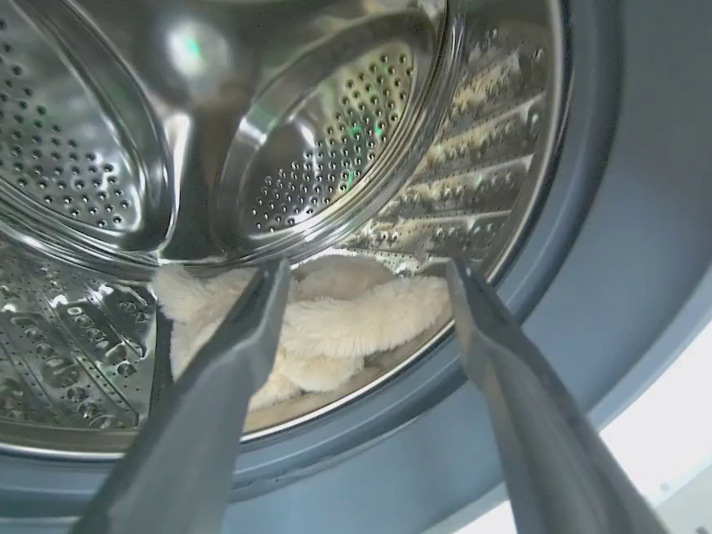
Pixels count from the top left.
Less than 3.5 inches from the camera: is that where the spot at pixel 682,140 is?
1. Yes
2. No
2
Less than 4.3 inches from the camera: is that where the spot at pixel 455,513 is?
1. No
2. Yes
1
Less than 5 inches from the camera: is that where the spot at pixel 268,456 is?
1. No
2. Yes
1
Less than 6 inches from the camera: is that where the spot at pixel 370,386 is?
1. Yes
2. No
2
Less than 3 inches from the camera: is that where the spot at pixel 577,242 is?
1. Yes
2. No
2
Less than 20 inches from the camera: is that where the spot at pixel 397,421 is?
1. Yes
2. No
1
